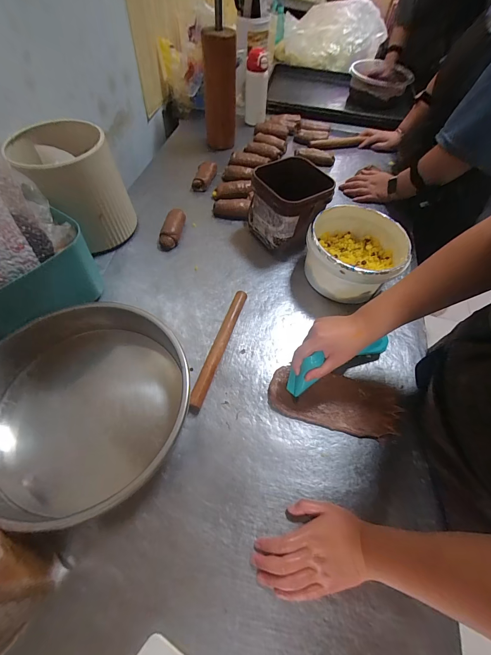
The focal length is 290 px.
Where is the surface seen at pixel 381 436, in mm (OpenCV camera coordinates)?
(227, 181, 490)

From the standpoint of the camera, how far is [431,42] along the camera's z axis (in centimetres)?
105.7

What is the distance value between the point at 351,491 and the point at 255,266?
48.0cm

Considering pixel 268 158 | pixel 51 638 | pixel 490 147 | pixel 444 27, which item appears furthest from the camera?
pixel 444 27

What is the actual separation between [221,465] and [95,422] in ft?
0.95

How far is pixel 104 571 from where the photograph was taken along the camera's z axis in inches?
15.11

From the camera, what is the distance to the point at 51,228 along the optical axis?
518 mm

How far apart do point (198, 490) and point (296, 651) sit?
8.46 inches

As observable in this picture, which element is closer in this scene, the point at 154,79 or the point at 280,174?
the point at 280,174

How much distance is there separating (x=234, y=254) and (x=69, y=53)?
0.55 meters

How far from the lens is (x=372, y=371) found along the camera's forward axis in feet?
1.83

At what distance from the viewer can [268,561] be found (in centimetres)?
38.2

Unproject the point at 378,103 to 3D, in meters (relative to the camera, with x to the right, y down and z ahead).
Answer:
(0.505, -0.849, 1.118)

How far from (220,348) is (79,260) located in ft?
1.01

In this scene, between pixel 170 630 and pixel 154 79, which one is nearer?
pixel 170 630

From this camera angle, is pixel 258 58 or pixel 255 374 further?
pixel 258 58

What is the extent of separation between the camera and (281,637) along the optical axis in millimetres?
360

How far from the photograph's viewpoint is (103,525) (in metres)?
0.41

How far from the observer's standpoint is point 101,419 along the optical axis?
0.59 meters

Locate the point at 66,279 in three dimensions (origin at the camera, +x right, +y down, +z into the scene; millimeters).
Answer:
(-321, -86, 528)

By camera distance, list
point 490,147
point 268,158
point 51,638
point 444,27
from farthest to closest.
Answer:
1. point 444,27
2. point 268,158
3. point 490,147
4. point 51,638

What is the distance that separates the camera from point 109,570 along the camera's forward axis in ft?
1.26

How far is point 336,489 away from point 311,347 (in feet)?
0.72
